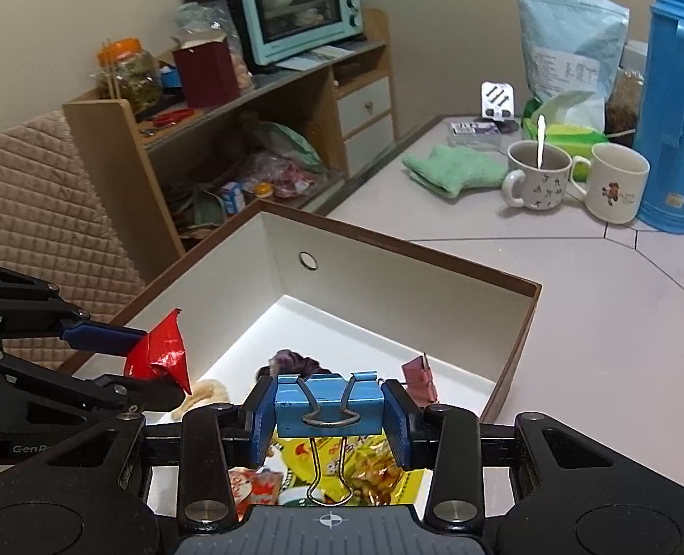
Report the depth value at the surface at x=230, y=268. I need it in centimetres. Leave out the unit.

36.1

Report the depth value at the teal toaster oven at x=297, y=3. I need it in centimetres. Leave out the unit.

100.2

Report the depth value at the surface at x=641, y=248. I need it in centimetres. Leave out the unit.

43.2

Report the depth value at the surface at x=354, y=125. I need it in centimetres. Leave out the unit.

122.1

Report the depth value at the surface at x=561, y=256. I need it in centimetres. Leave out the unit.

43.9

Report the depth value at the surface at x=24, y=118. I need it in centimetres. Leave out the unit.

76.1

